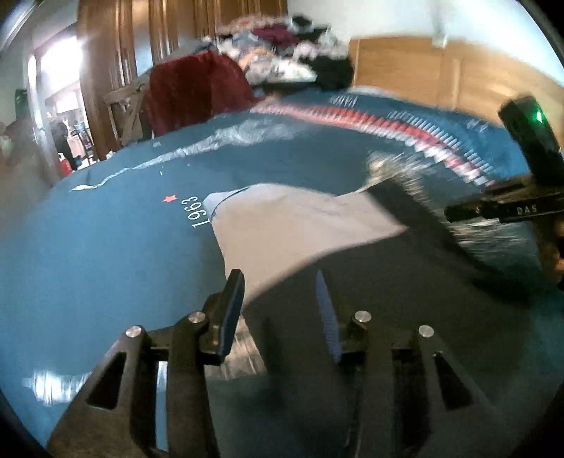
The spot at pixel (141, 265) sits 23.4cm from the camera.
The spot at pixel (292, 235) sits 22.1cm from the camera.
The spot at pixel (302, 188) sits 32.8cm from the camera.
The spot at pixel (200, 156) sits 51.0cm from the camera.
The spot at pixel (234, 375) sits 13.1cm from the camera.
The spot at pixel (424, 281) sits 17.0cm from the camera.
